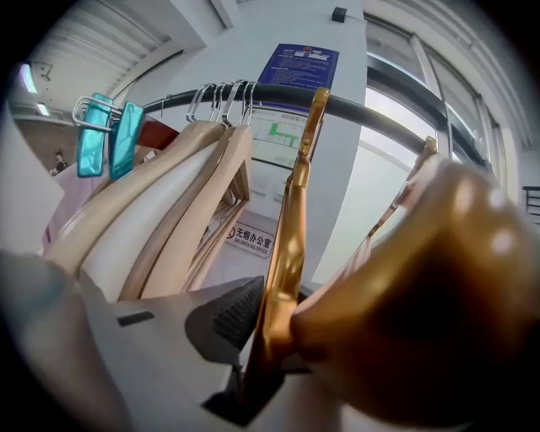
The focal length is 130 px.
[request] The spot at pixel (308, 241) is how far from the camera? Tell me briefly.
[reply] Estimated at 42.7 cm.
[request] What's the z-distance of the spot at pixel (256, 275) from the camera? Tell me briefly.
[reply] It's about 51.8 cm away.
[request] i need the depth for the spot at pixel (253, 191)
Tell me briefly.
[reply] Estimated at 43.4 cm.
